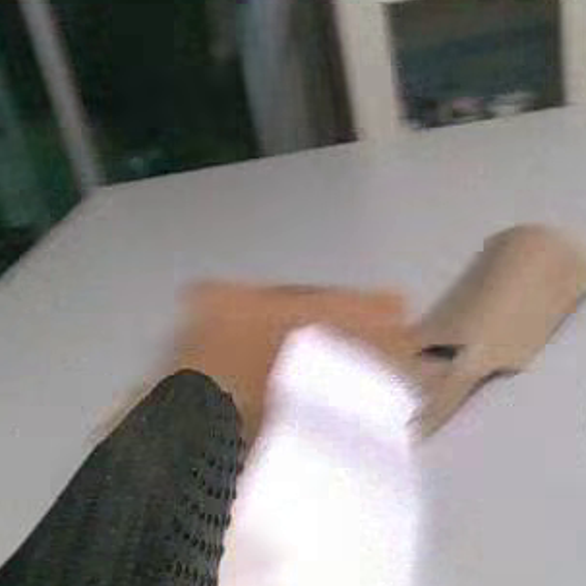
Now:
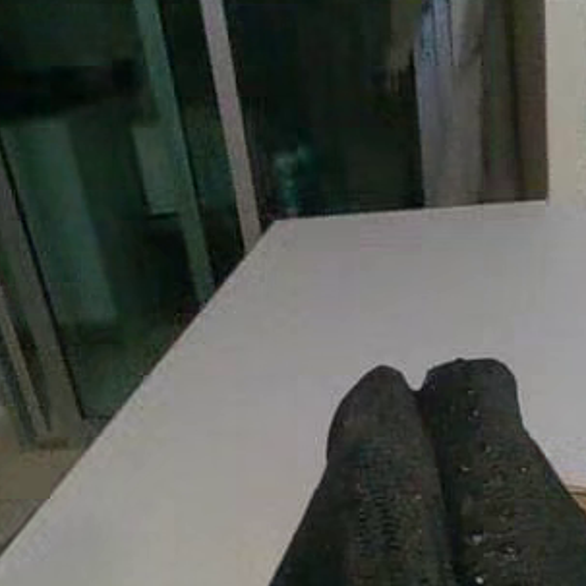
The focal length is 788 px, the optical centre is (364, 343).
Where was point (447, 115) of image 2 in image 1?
[276, 99]
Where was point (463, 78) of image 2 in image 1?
[285, 63]
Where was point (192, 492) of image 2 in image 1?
[21, 364]
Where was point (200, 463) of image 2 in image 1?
[28, 347]
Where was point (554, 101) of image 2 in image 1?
[356, 71]
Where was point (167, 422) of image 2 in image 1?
[2, 329]
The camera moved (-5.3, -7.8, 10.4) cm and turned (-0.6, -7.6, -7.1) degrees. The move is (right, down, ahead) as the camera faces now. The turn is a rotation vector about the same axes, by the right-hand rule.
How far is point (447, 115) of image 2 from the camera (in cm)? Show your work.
In image 1: (276, 99)
Lens distortion: small
Corrected for the turn = (276, 99) rotated by (0.6, 7.6, 7.1) degrees = (412, 88)
Shift in x = 412 - 447 = -35 px
Pixels from centre = 412 - 364 = 48 px
Depth = (focal length × move right - pixels from centre × move ahead) / shift = (788 × (-5.3) - 48 × 10.4) / (-35) = (-4176.4 - 499.2) / (-35) = -4675.6 / (-35) = 133.6 cm
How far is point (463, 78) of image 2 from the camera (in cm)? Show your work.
In image 1: (285, 63)
Lens distortion: small
Corrected for the turn = (285, 63) rotated by (0.6, 7.6, 7.1) degrees = (425, 53)
Shift in x = 425 - 463 = -38 px
Pixels from centre = 425 - 364 = 61 px
Depth = (focal length × move right - pixels from centre × move ahead) / shift = (788 × (-5.3) - 61 × 10.4) / (-38) = (-4176.4 - 634.4) / (-38) = -4810.8 / (-38) = 126.6 cm
